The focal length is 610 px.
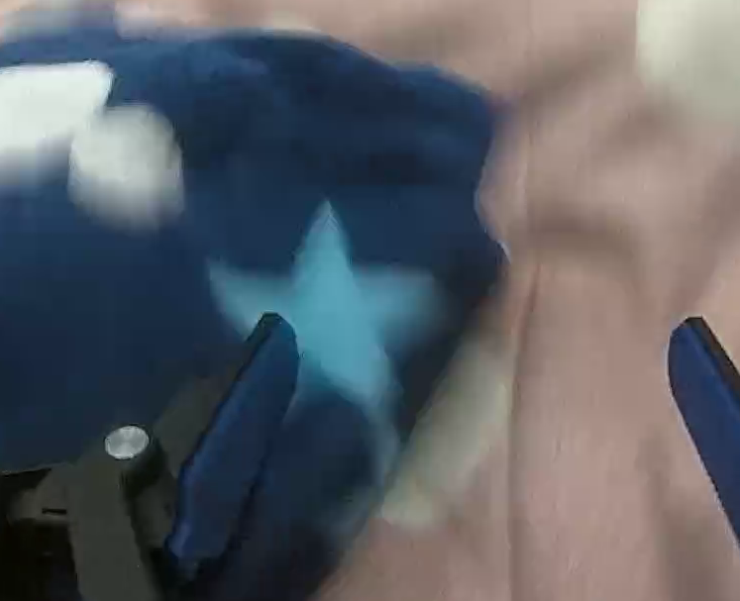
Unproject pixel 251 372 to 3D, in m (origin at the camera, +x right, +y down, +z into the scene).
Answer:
(-0.020, 0.012, 0.099)

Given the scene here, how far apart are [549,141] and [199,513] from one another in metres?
0.159

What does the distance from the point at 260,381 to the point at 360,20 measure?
0.581ft

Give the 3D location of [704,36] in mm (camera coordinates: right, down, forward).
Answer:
(112, -86, 167)

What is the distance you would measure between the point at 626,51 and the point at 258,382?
0.159 metres

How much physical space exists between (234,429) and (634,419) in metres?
0.088

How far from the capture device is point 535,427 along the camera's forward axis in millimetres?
131

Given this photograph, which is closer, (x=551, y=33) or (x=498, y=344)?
(x=498, y=344)

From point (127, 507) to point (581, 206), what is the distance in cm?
15.3

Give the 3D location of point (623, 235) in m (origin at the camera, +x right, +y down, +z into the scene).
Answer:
(0.074, -0.018, 0.167)

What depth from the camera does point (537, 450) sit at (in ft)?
0.419

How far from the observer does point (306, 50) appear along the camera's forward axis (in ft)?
0.500

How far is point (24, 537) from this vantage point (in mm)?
70

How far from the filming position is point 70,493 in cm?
7.1

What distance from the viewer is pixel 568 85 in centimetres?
18.4

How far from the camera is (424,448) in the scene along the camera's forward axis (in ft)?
0.447

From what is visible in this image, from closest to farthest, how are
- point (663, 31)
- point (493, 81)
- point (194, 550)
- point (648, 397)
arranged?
point (194, 550), point (648, 397), point (663, 31), point (493, 81)

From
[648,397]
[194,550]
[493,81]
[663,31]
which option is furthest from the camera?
[493,81]

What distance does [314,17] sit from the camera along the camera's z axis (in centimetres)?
23.7

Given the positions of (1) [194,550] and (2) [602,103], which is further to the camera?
(2) [602,103]

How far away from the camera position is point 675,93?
6.69 inches

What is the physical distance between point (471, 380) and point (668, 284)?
0.062 metres

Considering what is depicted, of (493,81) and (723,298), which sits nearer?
(723,298)
